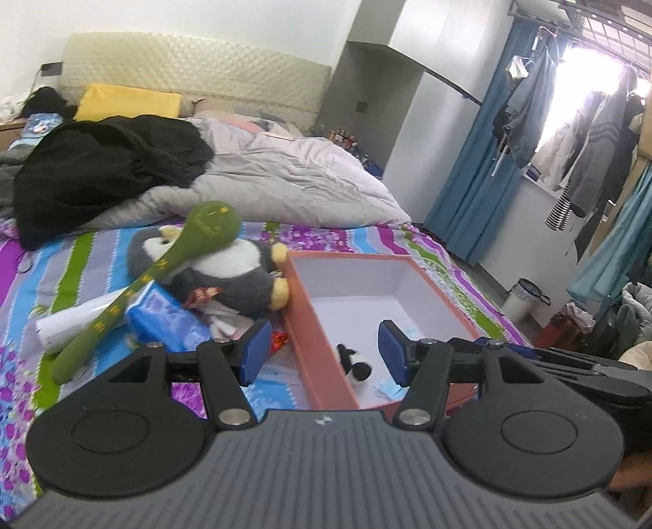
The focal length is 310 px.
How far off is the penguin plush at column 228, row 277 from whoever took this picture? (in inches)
19.9 in
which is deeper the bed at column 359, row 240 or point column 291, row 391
the bed at column 359, row 240
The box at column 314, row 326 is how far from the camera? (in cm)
44.8 cm
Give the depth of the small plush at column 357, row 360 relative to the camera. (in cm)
47.5 cm
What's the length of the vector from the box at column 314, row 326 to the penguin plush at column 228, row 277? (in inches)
6.8 in
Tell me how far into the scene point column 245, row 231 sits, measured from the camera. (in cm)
76.5 cm
